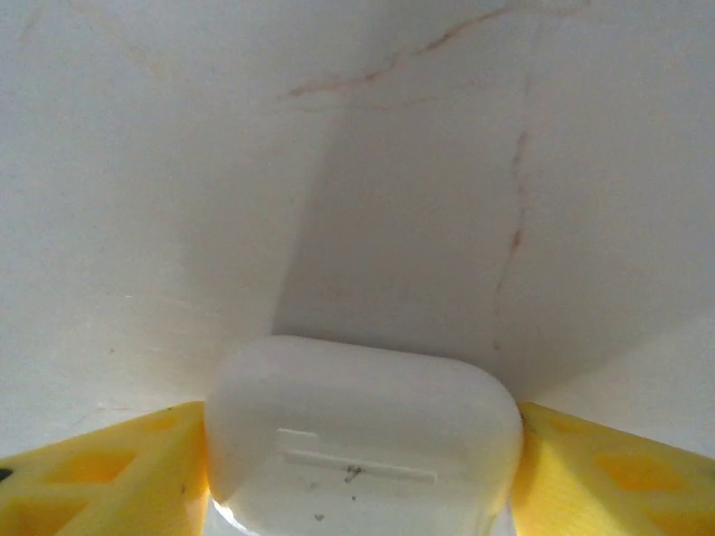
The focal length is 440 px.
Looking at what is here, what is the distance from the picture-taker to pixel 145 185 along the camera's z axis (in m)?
0.076

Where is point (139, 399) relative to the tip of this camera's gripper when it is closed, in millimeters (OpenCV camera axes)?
(-52, -3, 8)

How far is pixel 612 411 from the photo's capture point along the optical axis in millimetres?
91

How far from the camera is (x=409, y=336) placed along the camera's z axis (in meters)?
0.086

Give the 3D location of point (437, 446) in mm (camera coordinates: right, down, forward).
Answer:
(14, 30, 72)

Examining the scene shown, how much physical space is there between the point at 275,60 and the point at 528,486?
0.086 meters

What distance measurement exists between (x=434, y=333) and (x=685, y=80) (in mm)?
56

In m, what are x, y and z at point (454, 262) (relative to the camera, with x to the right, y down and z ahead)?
(0.018, -0.001, 0.078)

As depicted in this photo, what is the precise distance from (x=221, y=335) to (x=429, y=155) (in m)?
0.055

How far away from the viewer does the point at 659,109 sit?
63mm

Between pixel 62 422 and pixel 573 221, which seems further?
pixel 62 422

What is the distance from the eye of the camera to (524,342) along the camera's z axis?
8.5 cm

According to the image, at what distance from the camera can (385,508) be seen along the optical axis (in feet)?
0.253

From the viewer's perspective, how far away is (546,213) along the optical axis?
72mm

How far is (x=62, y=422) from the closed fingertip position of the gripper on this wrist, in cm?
7.6

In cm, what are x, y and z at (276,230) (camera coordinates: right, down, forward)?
(-1.4, -0.6, 7.8)

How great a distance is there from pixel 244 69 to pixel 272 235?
0.027m

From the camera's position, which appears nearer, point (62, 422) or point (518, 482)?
point (518, 482)

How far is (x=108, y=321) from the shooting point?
91 millimetres

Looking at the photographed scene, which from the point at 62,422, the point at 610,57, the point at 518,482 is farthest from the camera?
the point at 62,422

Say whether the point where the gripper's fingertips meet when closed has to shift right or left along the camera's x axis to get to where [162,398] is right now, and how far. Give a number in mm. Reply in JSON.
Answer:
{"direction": "left", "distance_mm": 46}

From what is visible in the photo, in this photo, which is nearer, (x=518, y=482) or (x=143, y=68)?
(x=143, y=68)

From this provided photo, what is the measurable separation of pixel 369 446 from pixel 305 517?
0.022 meters

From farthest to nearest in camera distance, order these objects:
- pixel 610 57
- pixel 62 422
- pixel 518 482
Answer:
pixel 62 422
pixel 518 482
pixel 610 57

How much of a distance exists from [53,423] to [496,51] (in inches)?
5.02

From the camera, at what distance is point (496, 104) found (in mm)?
65
